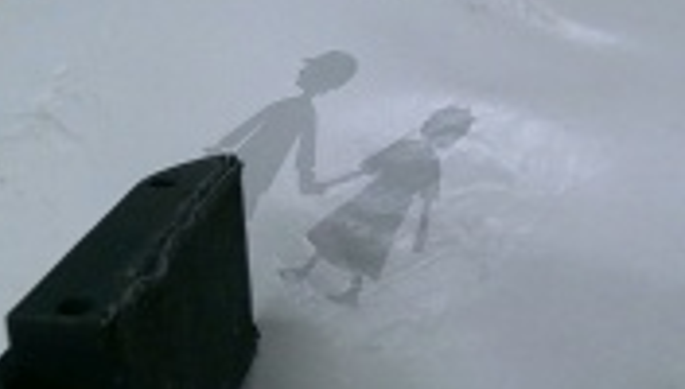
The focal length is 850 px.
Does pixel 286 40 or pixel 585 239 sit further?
pixel 286 40

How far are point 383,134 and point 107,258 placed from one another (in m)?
0.054

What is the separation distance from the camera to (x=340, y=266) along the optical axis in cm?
10.8

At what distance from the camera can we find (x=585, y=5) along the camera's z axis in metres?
0.126

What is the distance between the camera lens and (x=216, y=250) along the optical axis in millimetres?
84

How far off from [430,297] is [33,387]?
4.8cm

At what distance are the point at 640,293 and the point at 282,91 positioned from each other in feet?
0.203

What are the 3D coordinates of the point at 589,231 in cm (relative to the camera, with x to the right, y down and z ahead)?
(3.1, 0.5, 10.2)

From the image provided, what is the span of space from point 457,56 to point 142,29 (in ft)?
0.186

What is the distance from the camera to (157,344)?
0.234ft

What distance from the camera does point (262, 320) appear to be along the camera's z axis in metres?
0.095

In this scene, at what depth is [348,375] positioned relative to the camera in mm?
91

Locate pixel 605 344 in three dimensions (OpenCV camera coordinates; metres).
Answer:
(0.030, 0.017, 0.093)

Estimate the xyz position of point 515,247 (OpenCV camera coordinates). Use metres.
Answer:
(0.022, 0.007, 0.103)

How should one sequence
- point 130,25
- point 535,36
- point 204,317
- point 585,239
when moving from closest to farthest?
1. point 204,317
2. point 585,239
3. point 535,36
4. point 130,25

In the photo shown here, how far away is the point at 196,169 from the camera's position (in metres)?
0.090

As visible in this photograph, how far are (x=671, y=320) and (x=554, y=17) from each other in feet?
0.176

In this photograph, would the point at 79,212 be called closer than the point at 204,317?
No

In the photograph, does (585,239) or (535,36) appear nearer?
(585,239)

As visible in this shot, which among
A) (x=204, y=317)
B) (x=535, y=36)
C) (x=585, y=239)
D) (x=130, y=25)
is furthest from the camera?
(x=130, y=25)

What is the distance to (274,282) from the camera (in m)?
0.108

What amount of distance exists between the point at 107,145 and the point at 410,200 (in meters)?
0.050

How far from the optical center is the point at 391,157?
0.382 feet
